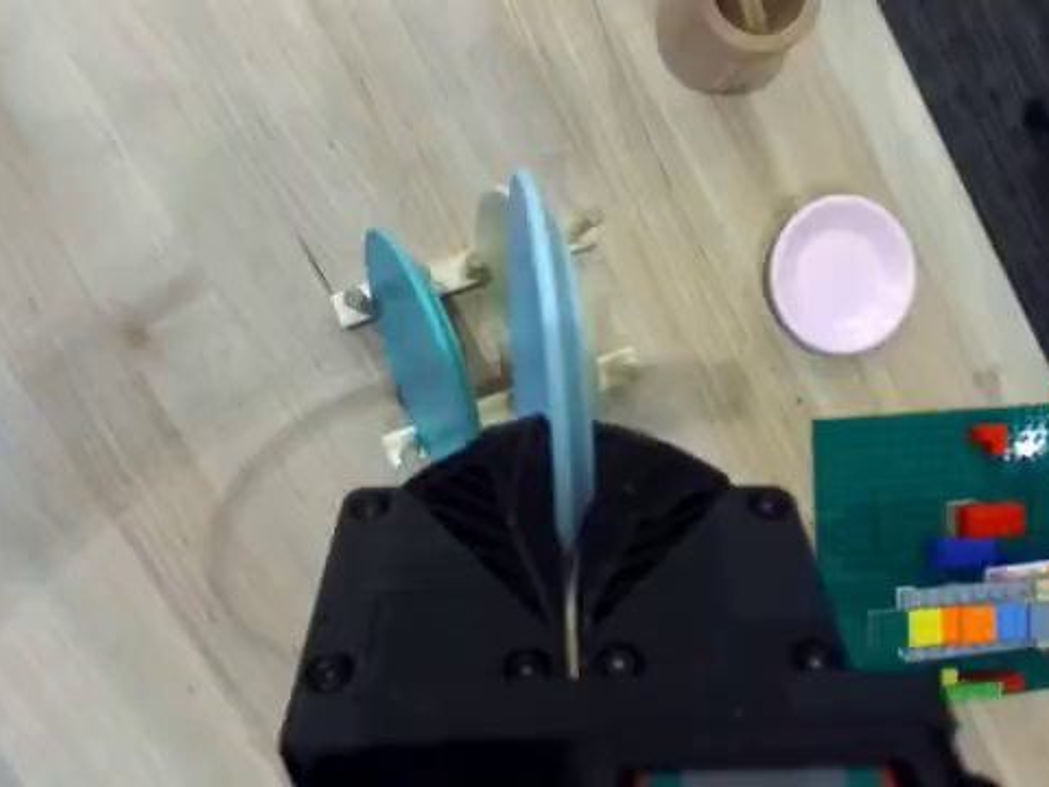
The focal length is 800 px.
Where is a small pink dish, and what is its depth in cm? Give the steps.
Location: (842, 276)
Opposite edges: (840, 195), (840, 353)
Apparent span = 353 - 195 = 158 px
Real span: about 7.9 cm
Depth = focal length * real span / apparent span = 800 * 7.9 / 158 = 40.0 cm
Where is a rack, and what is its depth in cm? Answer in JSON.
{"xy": [610, 368], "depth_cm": 38.6}
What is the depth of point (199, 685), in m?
0.37
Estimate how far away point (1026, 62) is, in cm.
138.0
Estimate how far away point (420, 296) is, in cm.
26.7
